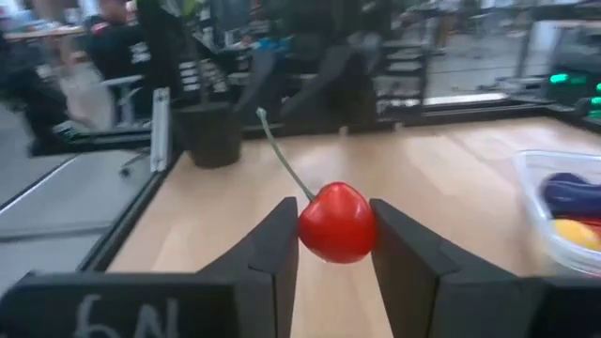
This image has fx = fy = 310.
**Question:** Is the thin green stem at (283, 155) at less than 20 centimetres from the camera?
a) Yes
b) No
**Answer:** b

**Question:** Given the spot at pixel (447, 281) and the red toy cherry at (337, 222), return the one farther from the camera.
a) the red toy cherry at (337, 222)
b) the spot at pixel (447, 281)
**Answer:** a

**Question:** distance the thin green stem at (283, 155) and the red toy cherry at (337, 222)
a) 23 centimetres
b) 43 centimetres
**Answer:** b

